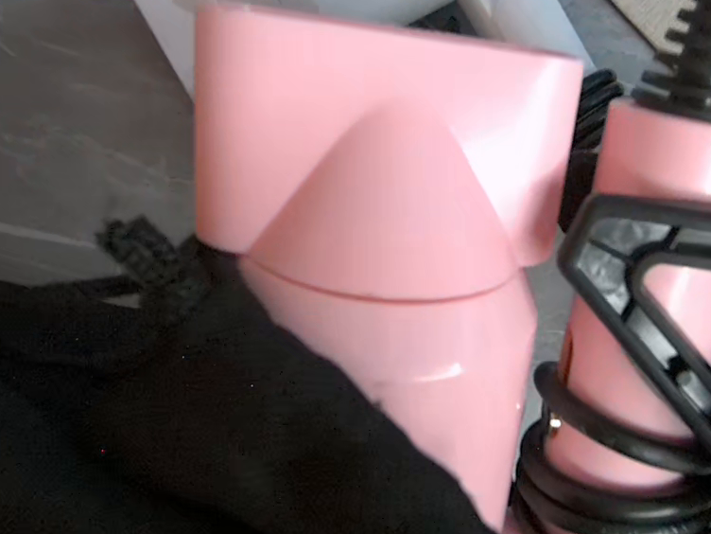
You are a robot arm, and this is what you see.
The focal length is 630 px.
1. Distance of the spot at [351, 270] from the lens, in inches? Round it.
4
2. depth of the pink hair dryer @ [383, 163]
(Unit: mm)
110
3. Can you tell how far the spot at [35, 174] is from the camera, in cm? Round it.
25
